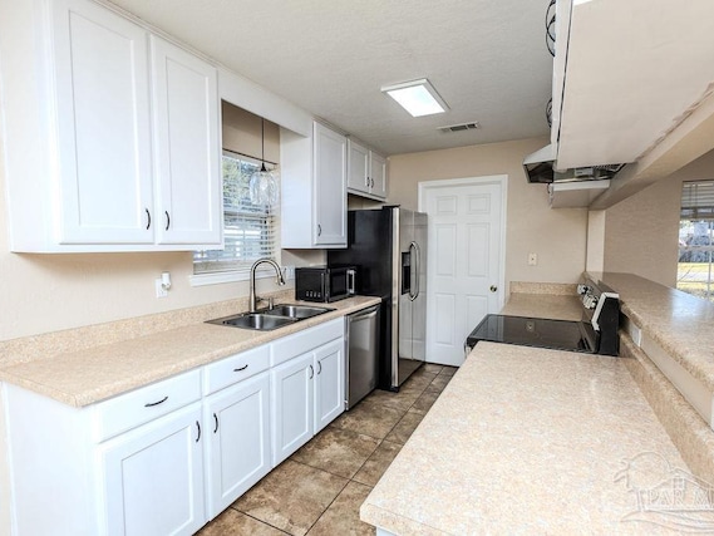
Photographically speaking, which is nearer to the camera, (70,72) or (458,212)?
(70,72)

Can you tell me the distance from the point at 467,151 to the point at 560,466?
351 centimetres

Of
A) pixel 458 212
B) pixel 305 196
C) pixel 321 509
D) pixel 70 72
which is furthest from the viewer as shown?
pixel 458 212

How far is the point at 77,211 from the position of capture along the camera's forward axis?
1.46 m

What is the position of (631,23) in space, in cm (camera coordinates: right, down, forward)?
(41, -37, 57)

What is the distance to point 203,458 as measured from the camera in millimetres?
1714

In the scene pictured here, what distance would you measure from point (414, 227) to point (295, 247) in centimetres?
133

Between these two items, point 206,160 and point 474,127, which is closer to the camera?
point 206,160

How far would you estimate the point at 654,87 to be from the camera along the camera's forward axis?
31.8 inches

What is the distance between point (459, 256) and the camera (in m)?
4.06

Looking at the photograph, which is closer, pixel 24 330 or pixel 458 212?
pixel 24 330

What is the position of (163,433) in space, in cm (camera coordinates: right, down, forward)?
(-79, 68, 152)

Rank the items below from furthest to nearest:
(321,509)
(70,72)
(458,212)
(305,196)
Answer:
(458,212) → (305,196) → (321,509) → (70,72)

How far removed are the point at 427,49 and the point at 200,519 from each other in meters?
2.53

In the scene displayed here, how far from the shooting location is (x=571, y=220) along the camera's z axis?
11.6 feet

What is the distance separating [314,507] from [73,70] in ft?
7.34

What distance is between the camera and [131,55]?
5.40ft

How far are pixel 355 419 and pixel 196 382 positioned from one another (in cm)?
157

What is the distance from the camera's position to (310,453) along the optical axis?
2.43 m

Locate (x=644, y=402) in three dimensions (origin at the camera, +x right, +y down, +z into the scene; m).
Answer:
(0.94, 0.44, 1.24)

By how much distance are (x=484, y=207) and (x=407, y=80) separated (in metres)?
1.95

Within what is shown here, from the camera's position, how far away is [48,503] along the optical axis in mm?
1428

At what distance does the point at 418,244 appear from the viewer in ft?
12.6
